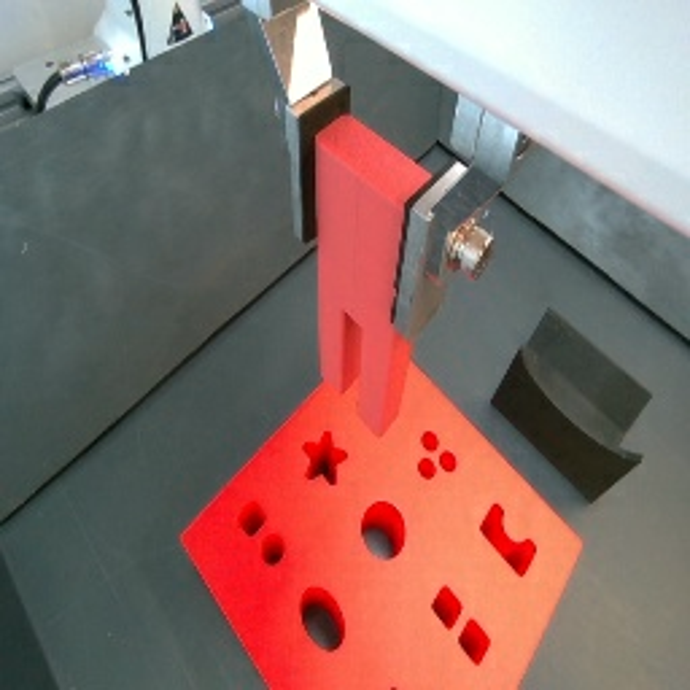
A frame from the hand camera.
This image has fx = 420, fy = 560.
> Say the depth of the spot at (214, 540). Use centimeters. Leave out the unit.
32.0
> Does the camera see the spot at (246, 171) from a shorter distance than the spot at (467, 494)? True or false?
false
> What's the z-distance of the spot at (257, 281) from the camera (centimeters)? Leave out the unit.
48.8
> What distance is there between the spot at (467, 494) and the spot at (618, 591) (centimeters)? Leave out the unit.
16.1
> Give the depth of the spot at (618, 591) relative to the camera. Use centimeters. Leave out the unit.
37.2
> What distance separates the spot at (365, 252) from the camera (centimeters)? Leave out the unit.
14.1
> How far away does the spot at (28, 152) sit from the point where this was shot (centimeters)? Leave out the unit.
31.3
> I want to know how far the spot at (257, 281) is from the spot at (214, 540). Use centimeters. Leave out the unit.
23.7
